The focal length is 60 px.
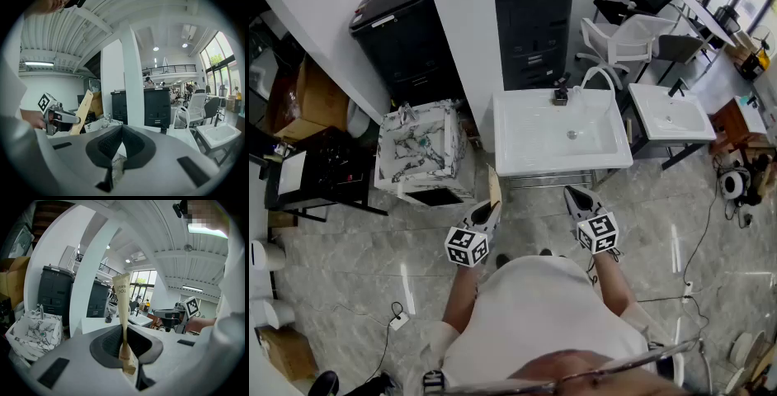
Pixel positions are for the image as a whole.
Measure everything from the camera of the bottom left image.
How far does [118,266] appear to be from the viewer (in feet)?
21.705

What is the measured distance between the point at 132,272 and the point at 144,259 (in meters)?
2.245

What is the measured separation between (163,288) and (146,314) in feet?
9.154

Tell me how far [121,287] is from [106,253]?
23.169ft

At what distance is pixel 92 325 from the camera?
0.577m

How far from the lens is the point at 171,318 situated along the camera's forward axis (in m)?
0.189

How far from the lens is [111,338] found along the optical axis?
71mm

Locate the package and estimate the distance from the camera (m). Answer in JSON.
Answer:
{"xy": [123, 303], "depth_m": 0.107}

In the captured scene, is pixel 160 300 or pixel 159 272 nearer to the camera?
pixel 159 272

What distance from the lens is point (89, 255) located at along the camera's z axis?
0.510 m

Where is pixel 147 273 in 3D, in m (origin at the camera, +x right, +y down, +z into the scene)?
(2.744, -2.641, 5.924)

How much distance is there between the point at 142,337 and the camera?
0.067 metres

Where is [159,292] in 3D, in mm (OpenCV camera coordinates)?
(3211, -456, 4602)

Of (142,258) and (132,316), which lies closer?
(132,316)

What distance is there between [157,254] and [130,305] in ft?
6.319

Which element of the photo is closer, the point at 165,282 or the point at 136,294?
the point at 165,282

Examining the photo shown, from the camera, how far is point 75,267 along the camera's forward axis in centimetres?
384.9

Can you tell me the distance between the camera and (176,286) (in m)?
3.435
